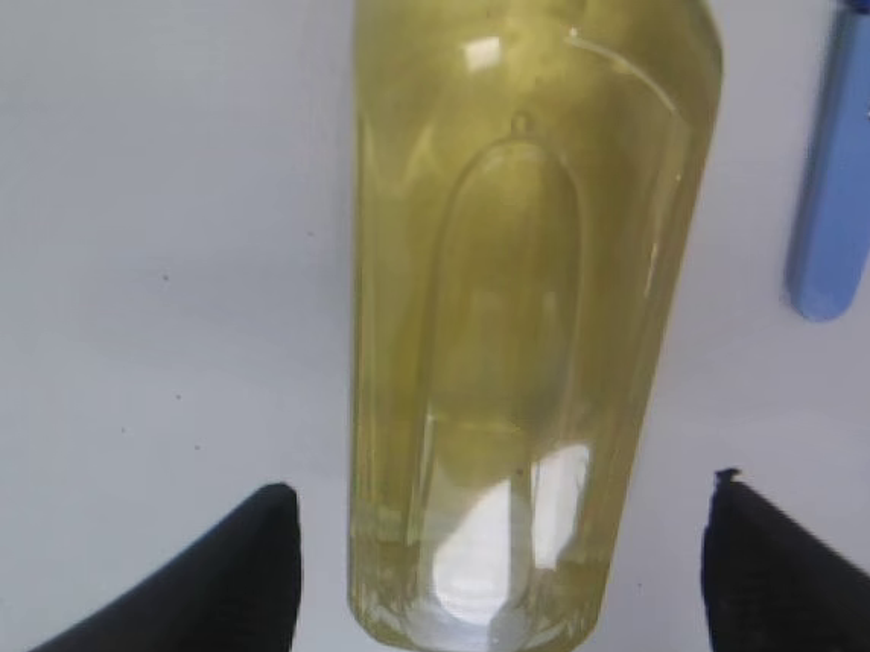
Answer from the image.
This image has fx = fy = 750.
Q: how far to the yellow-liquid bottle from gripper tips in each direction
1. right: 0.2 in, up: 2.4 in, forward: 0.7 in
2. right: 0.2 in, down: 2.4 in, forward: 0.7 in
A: 1.
